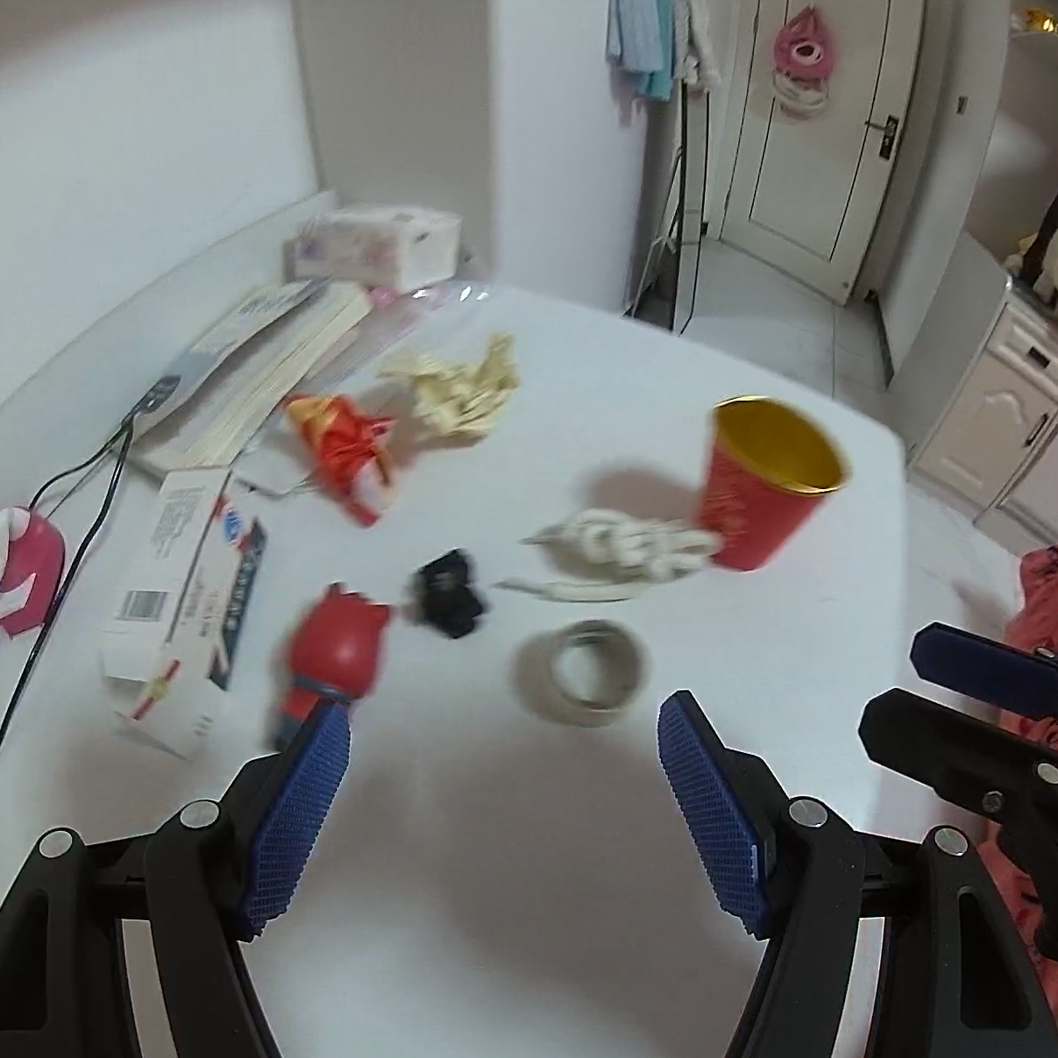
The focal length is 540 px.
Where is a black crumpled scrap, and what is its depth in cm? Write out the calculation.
Pixel: (449, 593)
Edge pixels: (420, 606), (472, 588)
Size in pixels = sqrt((472 - 420)**2 + (606 - 588)**2) = 55 px
Actual size ~ 2.7 cm
Distance = focal length * actual size / size in pixels = 540 * 2.7 / 55 = 26.5 cm
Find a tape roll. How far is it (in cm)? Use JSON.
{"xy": [580, 672], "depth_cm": 25.5}
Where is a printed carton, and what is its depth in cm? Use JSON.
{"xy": [188, 589], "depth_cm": 21.7}
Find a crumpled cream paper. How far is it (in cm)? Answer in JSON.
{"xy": [464, 383], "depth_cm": 31.5}
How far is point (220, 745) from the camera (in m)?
0.233
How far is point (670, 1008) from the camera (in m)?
0.166
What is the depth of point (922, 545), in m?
1.206
